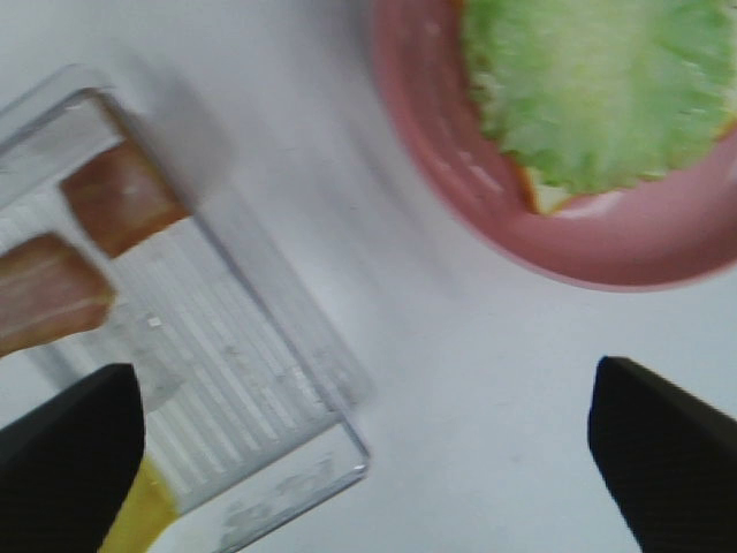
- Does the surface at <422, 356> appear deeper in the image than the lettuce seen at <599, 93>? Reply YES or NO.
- YES
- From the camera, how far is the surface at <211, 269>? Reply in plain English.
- Somewhere near 277 millimeters.
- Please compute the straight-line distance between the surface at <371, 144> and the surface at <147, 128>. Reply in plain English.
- 105 millimeters
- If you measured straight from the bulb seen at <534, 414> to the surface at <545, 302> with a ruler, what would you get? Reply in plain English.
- I don't see the bulb anywhere in the frame.
